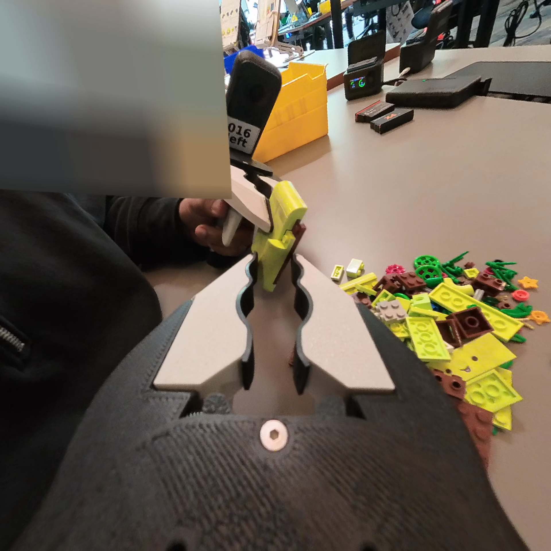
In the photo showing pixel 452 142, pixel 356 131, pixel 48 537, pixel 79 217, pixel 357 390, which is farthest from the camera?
pixel 356 131

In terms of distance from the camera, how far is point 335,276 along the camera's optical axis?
217 millimetres

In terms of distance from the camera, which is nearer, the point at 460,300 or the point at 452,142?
the point at 460,300

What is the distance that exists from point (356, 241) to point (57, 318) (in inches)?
10.72

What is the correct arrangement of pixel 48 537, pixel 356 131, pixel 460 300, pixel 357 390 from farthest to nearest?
pixel 356 131 → pixel 460 300 → pixel 357 390 → pixel 48 537

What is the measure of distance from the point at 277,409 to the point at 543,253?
0.229 meters

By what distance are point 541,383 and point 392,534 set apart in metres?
0.158

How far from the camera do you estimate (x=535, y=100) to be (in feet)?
1.020

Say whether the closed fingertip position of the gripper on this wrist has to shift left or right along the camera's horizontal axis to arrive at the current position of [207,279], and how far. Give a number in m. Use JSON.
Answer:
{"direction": "left", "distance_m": 0.083}

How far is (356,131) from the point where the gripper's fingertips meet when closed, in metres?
0.382

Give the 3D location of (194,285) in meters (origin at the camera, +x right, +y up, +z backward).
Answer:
(-0.099, -0.013, -0.283)

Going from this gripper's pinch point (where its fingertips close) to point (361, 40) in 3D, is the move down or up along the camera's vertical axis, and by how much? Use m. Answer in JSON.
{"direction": "up", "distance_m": 0.477}

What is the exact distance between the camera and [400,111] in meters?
0.382

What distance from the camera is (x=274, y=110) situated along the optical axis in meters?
0.388

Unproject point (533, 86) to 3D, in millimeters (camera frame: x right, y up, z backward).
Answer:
(361, 265, -324)

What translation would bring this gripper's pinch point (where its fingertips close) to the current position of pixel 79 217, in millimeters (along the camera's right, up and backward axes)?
(-198, 44, -82)

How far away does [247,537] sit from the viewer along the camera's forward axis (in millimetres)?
38

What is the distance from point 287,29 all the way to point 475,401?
15.408 ft

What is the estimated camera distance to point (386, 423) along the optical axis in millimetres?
56

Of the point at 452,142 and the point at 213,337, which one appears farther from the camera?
the point at 452,142

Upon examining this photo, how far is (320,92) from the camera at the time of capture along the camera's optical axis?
0.389 metres

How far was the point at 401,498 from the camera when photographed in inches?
1.63

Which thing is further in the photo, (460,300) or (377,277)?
(377,277)

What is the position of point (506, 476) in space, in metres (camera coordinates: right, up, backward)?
(0.112, -0.097, -0.112)

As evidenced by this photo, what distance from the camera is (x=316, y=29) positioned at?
3.441 metres

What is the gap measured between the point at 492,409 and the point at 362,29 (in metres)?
5.425

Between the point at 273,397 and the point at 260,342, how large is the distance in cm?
4.6
